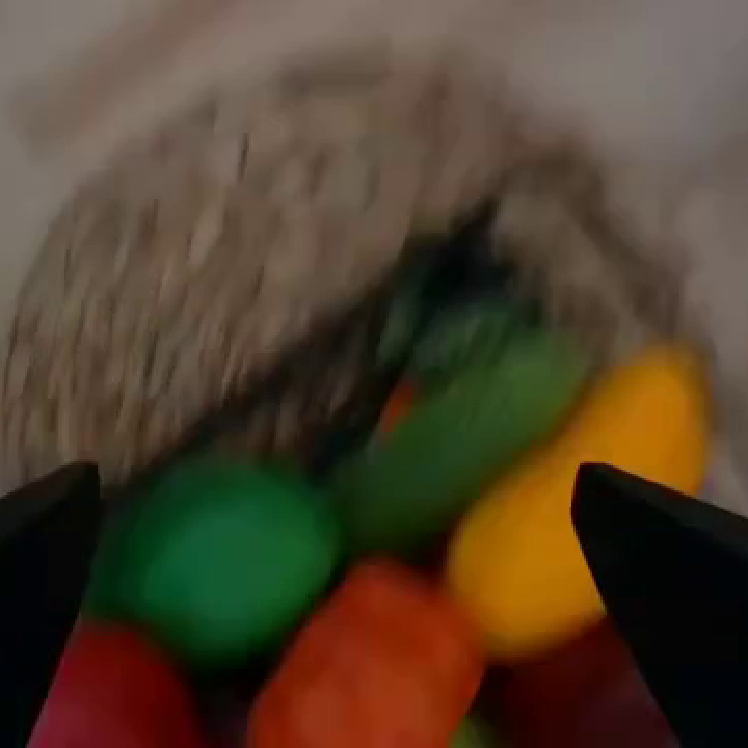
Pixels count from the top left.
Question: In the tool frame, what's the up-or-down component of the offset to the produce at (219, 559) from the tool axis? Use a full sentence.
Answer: The up/down move of the end effector in its own frame that lines it up with the produce at (219, 559) is 69 mm down.

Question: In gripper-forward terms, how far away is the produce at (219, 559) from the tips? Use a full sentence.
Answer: Looking down the gripper's axis, the fingertips are behind the produce at (219, 559) by 82 mm.

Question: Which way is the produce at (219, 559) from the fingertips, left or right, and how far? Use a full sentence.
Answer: The lateral shift required before the jaws line up with the produce at (219, 559) is 31 mm left.

